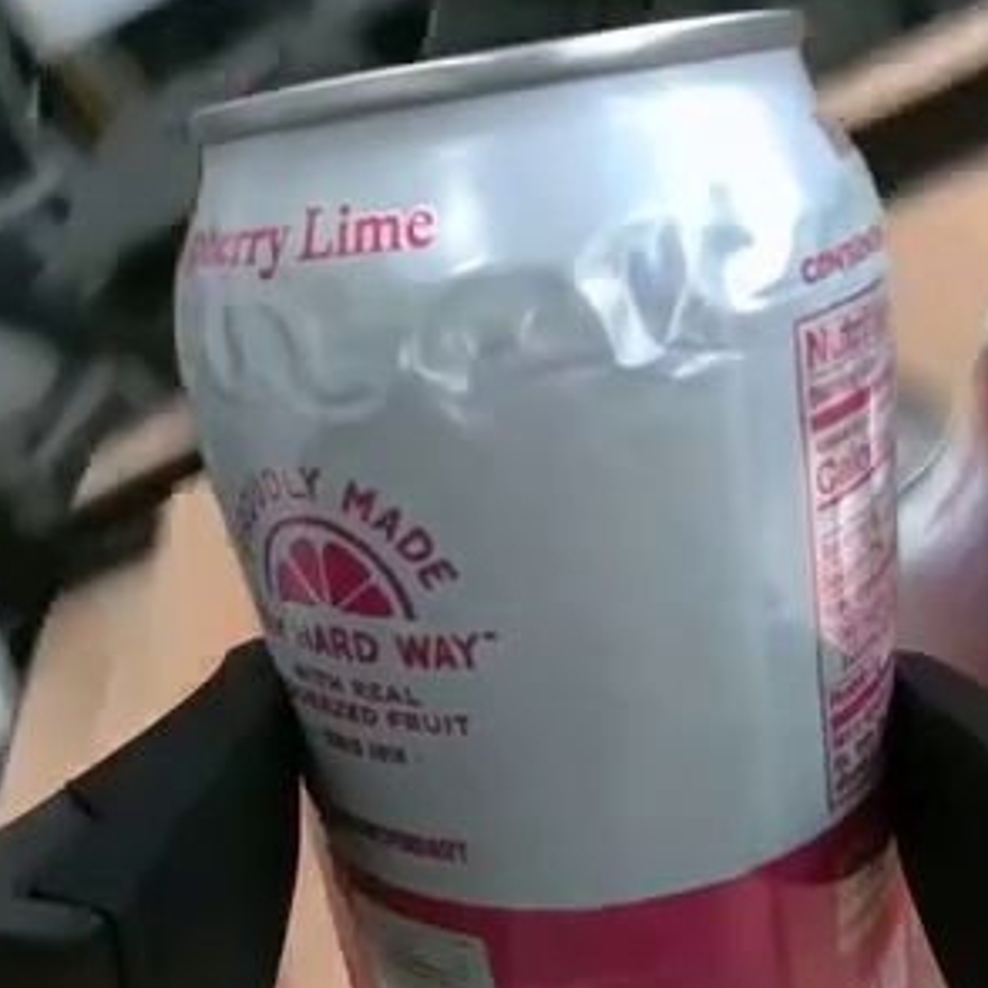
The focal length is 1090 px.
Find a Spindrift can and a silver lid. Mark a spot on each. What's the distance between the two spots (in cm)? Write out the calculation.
Spindrift can: pixel (536, 320), depth ≈ 7.0 cm
Silver lid: pixel (445, 75), depth ≈ 7.3 cm
Gap across the image ≈ 1.8 cm
Depth gap = 7.3 − 7.0 = 0.3 cm
Total distance = √(gap across the image² + depth gap²) = √(1.8² + 0.3²) = 1.8 cm
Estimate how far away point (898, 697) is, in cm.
9.7
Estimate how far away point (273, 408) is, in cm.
7.7
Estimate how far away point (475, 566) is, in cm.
7.5
